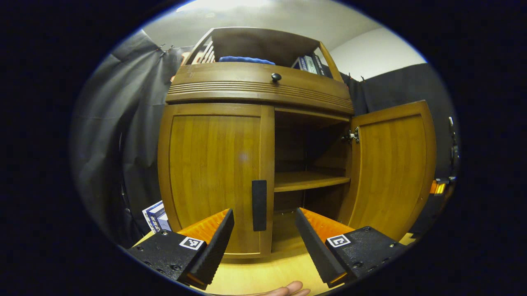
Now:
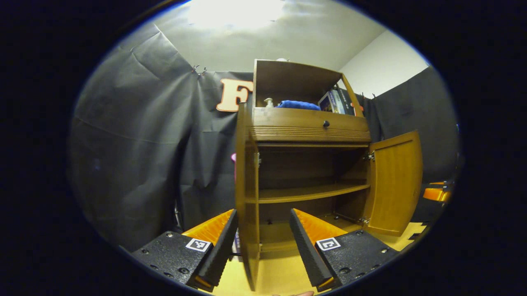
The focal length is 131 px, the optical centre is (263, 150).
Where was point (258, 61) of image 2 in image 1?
[215, 29]
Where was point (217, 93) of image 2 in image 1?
[175, 66]
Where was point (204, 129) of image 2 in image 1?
[155, 103]
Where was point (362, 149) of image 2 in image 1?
[342, 124]
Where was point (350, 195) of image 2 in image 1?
[322, 189]
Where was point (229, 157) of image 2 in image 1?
hidden
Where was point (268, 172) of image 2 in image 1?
hidden
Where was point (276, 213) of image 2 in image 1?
hidden
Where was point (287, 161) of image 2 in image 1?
hidden
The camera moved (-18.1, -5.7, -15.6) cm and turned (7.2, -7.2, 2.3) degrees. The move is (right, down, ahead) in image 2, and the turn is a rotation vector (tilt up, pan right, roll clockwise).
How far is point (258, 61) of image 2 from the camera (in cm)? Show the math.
Match in image 1: (215, 29)
Lens distortion: too large to triangulate
Estimated depth: about 57.2 cm
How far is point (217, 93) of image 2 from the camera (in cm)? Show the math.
Match in image 1: (175, 66)
Lens distortion: too large to triangulate
Estimated depth: about 81.1 cm
